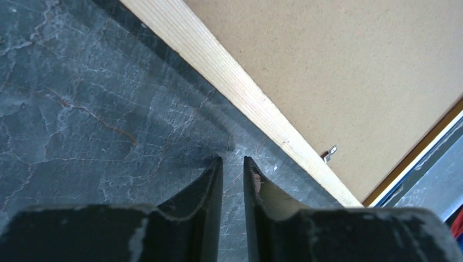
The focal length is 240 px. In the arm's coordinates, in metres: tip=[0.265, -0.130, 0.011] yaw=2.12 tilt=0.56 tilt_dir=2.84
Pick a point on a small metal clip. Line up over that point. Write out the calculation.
Small metal clip: pixel (327, 155)
Where the gripper would land: (228, 156)
Error right in the picture ≈ 0.081 m
Error up in the picture ≈ -0.019 m
Picture right, in the arm's axes = (cos(yaw), sin(yaw)) = (cos(2.12), sin(2.12)) = (-0.522, 0.853)
Picture up, in the arm's axes = (-sin(yaw), cos(yaw)) = (-0.853, -0.522)
Move = error right × picture right + error up × picture up = 0.081 × (-0.522, 0.853) + (-0.019) × (-0.853, -0.522) = (-0.026, 0.079) m
Target = tip + move = (0.265, -0.130) + (-0.026, 0.079) = (0.239, -0.051) m
Length of the move = √((-0.026)² + 0.079²) = 0.083 m
Lined up already (within 0.02 m)? 0.083 ≥ 0.02, so no
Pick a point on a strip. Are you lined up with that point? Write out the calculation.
Strip: pixel (167, 16)
Where the gripper would land: (228, 156)
Error right in the picture ≈ -0.031 m
Error up in the picture ≈ 0.085 m
Picture right, in the arm's axes = (cos(yaw), sin(yaw)) = (cos(2.12), sin(2.12)) = (-0.522, 0.853)
Picture up, in the arm's axes = (-sin(yaw), cos(yaw)) = (-0.853, -0.522)
Move = error right × picture right + error up × picture up = -0.031 × (-0.522, 0.853) + 0.085 × (-0.853, -0.522) = (-0.056, -0.071) m
Target = tip + move = (0.265, -0.130) + (-0.056, -0.071) = (0.209, -0.201) m
Length of the move = √((-0.056)² + (-0.071)²) = 0.090 m
Lined up (within 0.02 m)? 0.090 ≥ 0.02, so no
